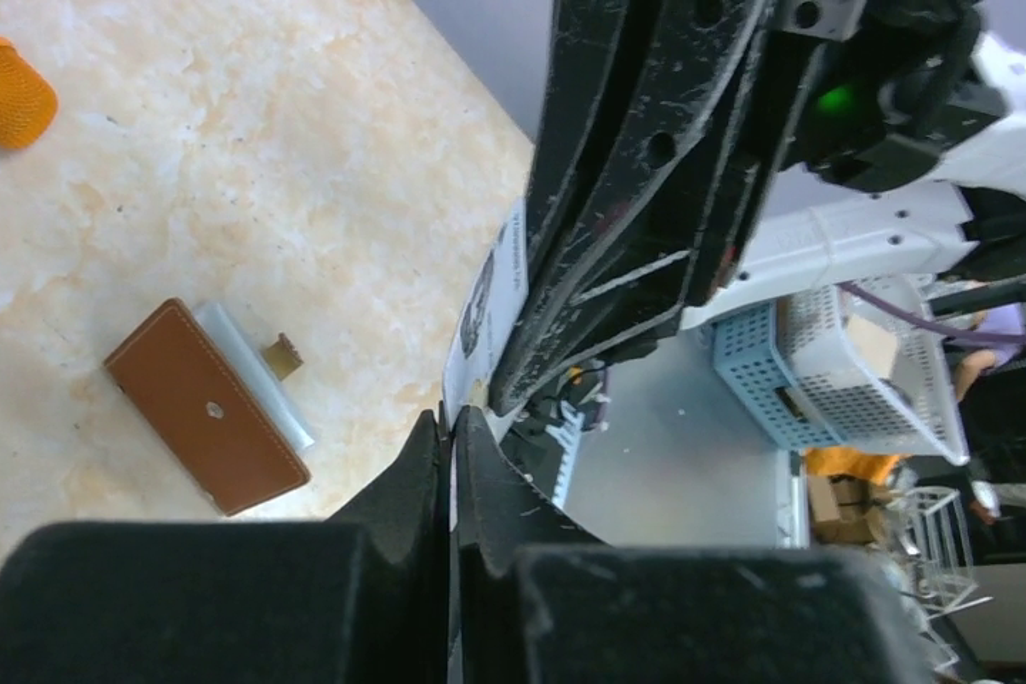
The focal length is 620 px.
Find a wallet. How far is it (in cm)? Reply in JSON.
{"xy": [168, 366], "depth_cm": 30.2}
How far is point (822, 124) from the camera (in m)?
0.243
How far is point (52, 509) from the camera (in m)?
0.286
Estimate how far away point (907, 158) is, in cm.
24.7
